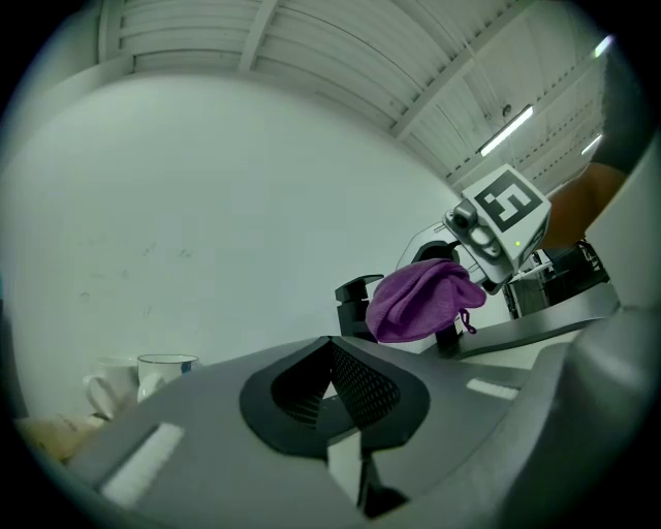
<question>The spot at (379, 134) further away than the faucet near (355, 305)? (Y/N)</question>
<answer>Y</answer>
<question>The cloth near (421, 301) is less than 6 centimetres from camera, true? (Y/N)</question>
<answer>N</answer>
<question>Estimate the distance between the camera and the spot at (307, 118). Reply in plain English.</question>
<answer>The distance from the camera to the spot at (307, 118) is 67.6 centimetres.</answer>
<question>distance from camera to the spot at (362, 359)? Reply in plain English.</question>
<answer>The spot at (362, 359) is at a depth of 7.1 centimetres.</answer>
<question>What's the 3D distance the faucet near (355, 305) to the cloth near (421, 301)? Reply in plain English.</question>
<answer>The distance from the faucet near (355, 305) to the cloth near (421, 301) is 12.7 centimetres.</answer>
<question>What is the depth value of the spot at (221, 200)? Reply in plain English.</question>
<answer>The spot at (221, 200) lies at roughly 26.9 centimetres from the camera.</answer>
<question>How far does the spot at (458, 183) sit from the spot at (454, 188)? Reply in plain English.</question>
<answer>The spot at (458, 183) lies at a distance from the spot at (454, 188) of about 12.8 centimetres.</answer>
